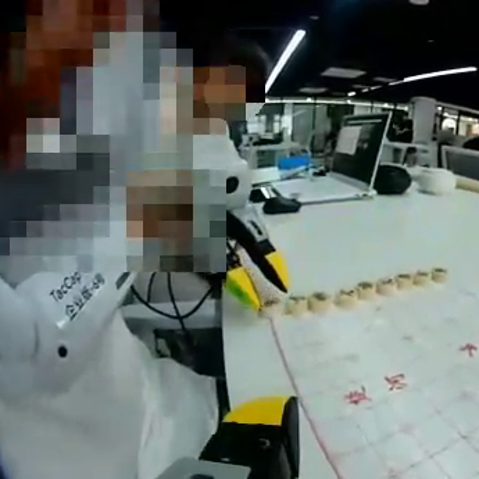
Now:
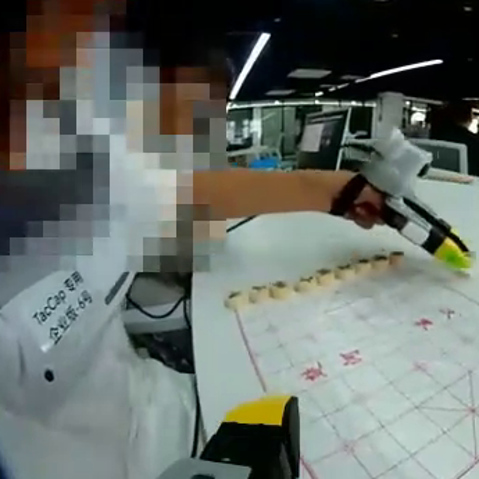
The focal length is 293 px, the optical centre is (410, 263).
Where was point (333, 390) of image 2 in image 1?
[379, 417]
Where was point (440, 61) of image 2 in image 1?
[474, 69]
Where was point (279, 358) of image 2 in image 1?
[321, 378]
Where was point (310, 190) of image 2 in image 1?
moved
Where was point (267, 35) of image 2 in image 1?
[302, 32]
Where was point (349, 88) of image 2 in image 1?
[382, 90]
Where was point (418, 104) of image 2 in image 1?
[450, 111]
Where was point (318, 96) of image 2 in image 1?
[351, 96]
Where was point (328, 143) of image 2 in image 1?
[365, 147]
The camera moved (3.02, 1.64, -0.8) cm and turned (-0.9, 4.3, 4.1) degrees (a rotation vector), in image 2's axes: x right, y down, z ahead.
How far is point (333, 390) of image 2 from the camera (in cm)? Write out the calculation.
Same point in image 1: (379, 417)
Lens distortion: too large to triangulate
Estimated depth: about 21.3 cm
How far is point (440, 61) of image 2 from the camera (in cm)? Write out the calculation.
Same point in image 1: (474, 69)
Lens distortion: too large to triangulate
Estimated depth: about 436.7 cm
